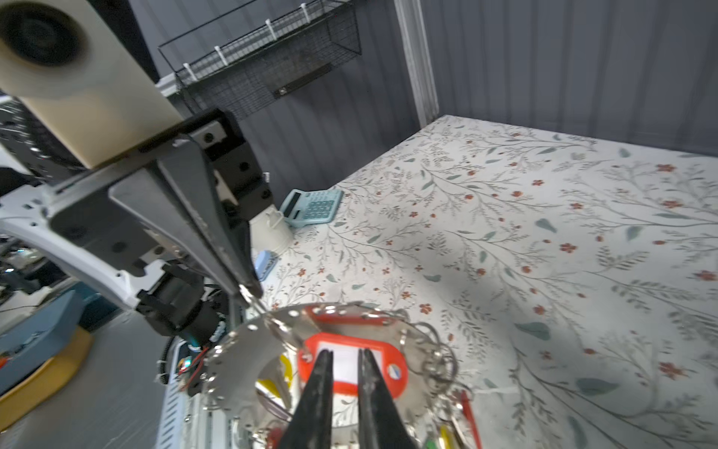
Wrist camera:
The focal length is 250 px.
The light blue calculator @ (312, 206) lies at roughly 0.645 meters from the camera.
From the viewpoint of this photo, point (534, 88) is 0.527 meters away.
As the crow flies, point (405, 82) to the light blue calculator @ (312, 206) is 0.475 meters.
